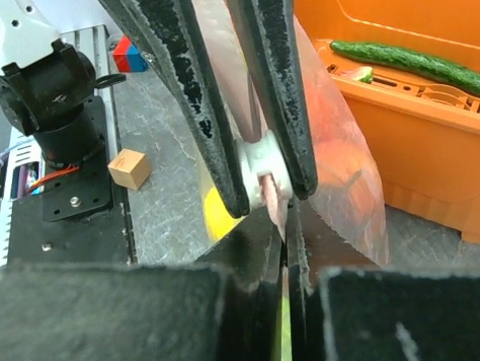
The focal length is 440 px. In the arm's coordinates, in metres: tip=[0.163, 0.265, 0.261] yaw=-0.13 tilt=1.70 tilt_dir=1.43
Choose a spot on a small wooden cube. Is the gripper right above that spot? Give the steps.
Small wooden cube: pixel (130, 168)
Going straight down, the gripper lands: below the image
Offset right in the image ≈ -0.178 m
Offset up in the image ≈ 0.219 m
Image right, in the arm's axes = (cos(yaw), sin(yaw)) = (cos(-0.13), sin(-0.13)) = (0.992, -0.130)
Image up, in the arm's axes = (-sin(yaw), cos(yaw)) = (0.130, 0.992)
Move = offset right × image right + offset up × image up = -0.178 × (0.992, -0.130) + 0.219 × (0.130, 0.992) = (-0.148, 0.240) m
Target = tip + move = (0.163, 0.265) + (-0.148, 0.240) = (0.015, 0.505) m
Distance to move = √((-0.148)² + 0.240²) = 0.282 m
Lined up (within 0.02 m)? 0.282 ≥ 0.02, so no
